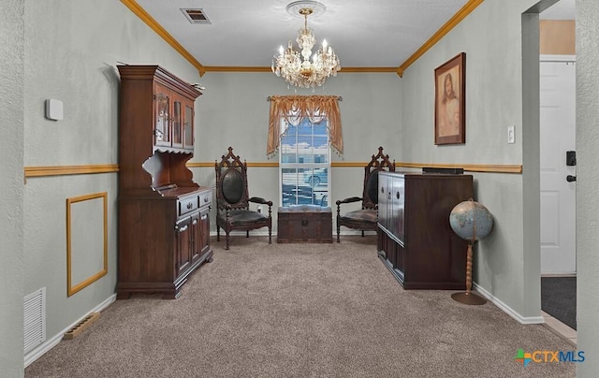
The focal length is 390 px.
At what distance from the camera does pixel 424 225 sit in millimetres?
3729

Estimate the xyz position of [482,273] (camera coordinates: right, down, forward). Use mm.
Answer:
(1712, 793, 3627)

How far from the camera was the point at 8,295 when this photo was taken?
1.08 meters

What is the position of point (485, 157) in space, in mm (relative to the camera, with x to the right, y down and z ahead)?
(1727, -291, 3604)

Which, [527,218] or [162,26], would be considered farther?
[162,26]

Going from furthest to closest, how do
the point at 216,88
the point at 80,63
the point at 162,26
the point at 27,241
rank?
the point at 216,88 → the point at 162,26 → the point at 80,63 → the point at 27,241

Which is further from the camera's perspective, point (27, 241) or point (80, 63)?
point (80, 63)

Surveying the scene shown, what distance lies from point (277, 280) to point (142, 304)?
134 cm

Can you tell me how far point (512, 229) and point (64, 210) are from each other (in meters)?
3.41

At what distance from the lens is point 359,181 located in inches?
266

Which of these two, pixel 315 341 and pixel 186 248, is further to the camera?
pixel 186 248

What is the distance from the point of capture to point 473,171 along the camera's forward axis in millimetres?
3850

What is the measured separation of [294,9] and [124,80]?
1.87 meters

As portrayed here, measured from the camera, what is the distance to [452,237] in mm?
3709

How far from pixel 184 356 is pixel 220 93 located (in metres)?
5.00

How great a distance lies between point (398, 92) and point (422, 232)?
12.0 ft

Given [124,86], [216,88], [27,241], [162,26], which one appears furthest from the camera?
[216,88]

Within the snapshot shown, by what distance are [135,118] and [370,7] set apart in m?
2.60

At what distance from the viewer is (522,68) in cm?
298

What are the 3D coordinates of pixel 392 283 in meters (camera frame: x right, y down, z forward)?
(0.94, 0.96, 3.93)

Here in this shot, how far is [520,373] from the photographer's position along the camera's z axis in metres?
2.21

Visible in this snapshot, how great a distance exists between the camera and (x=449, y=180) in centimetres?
374

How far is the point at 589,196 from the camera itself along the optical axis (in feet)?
4.61
